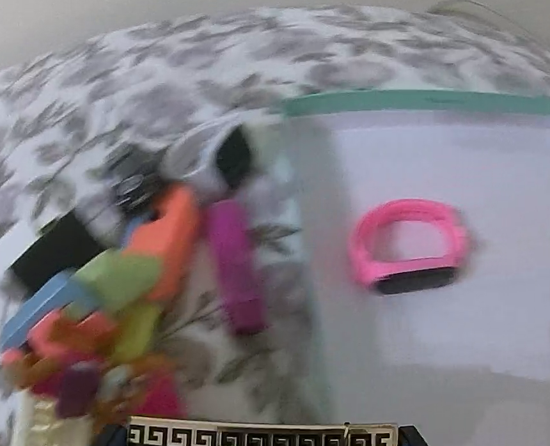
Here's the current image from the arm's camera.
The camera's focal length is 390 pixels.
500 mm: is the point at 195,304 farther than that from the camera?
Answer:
no
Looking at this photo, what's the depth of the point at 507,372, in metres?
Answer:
0.158
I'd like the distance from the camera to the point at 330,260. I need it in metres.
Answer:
0.203
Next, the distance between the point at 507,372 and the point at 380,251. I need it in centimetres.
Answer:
9.1
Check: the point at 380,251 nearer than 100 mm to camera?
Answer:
no
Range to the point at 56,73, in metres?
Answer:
0.390
